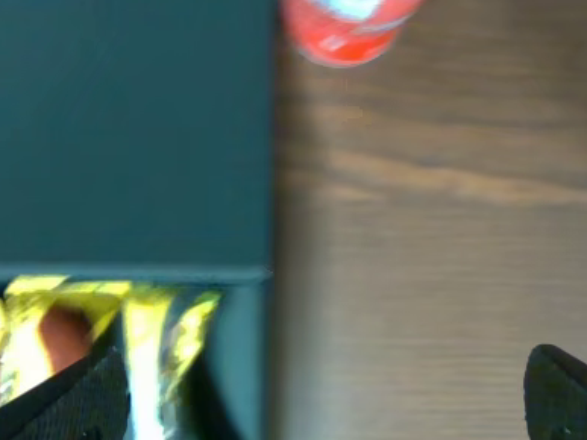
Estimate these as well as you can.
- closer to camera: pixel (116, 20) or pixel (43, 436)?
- pixel (43, 436)
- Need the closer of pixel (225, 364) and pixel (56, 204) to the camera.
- pixel (56, 204)
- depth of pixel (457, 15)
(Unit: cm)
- 27.5cm
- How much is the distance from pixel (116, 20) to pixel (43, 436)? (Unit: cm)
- 21.9cm
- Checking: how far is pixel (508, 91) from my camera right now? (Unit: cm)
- 27.8cm
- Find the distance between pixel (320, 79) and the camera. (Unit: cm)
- 27.3cm
